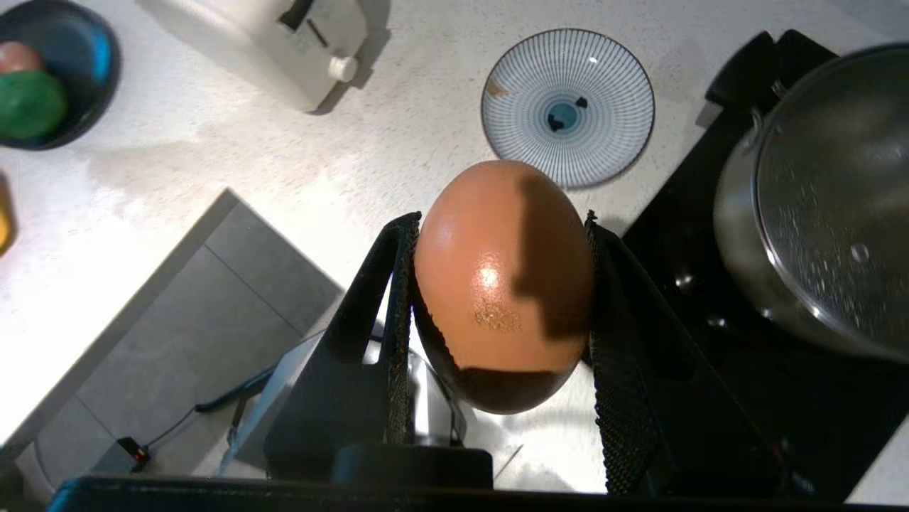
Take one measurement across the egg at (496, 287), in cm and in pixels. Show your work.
Physical size ~ 3.9 cm
Edge pixels: (419, 293), (593, 281)
Size in the image = sqrt((593 - 419)**2 + (293 - 281)**2) = 174 px
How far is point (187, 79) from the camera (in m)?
0.57
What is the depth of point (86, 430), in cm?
141.1
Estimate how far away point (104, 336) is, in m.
0.53
